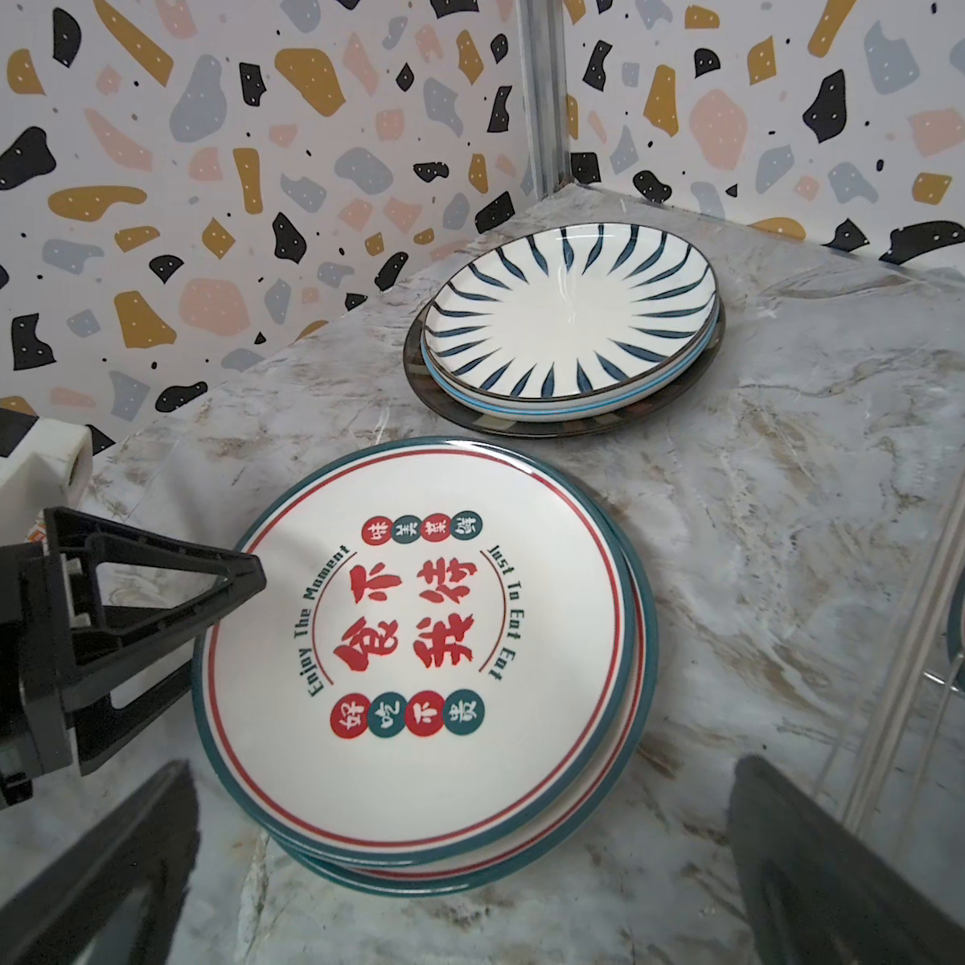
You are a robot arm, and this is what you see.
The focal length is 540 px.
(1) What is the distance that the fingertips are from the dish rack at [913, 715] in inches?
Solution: About 8.5 inches.
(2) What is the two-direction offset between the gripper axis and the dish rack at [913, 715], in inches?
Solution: 7.0 inches to the right, then 3.4 inches down.
